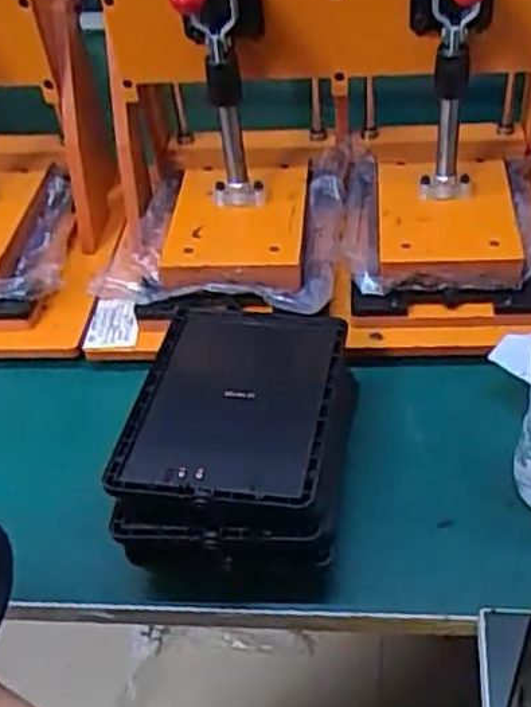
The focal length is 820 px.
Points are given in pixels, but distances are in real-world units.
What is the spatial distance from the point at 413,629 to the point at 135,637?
3.038 ft

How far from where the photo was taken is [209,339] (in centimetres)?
58.9

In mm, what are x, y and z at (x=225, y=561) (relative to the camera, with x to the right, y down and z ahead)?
(-22, 116, 453)

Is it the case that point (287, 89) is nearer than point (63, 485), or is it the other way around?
point (63, 485)

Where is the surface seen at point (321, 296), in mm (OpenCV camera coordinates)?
(41, -40, 589)

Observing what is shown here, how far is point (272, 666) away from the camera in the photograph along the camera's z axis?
1.25m

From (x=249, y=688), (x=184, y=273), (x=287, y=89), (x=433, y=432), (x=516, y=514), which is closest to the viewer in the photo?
(x=516, y=514)

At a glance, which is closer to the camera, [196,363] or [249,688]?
[196,363]

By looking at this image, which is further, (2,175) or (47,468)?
(2,175)

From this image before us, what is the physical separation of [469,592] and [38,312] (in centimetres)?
38.3

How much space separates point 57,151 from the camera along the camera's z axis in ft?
2.48

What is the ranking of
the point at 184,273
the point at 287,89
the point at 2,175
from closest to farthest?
the point at 184,273, the point at 2,175, the point at 287,89

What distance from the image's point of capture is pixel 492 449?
524mm

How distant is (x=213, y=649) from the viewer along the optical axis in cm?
127.6

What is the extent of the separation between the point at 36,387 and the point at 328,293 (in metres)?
0.24

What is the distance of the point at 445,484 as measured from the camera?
1.684 ft

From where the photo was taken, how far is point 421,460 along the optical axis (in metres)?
0.53

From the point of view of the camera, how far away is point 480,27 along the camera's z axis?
57.1cm

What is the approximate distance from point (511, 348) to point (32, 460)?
0.37 metres

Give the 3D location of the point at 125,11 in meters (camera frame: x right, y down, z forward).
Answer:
(-0.099, -0.244, 0.619)

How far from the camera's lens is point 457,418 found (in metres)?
0.55

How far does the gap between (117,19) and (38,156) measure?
0.16 metres

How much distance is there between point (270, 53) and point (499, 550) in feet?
1.27
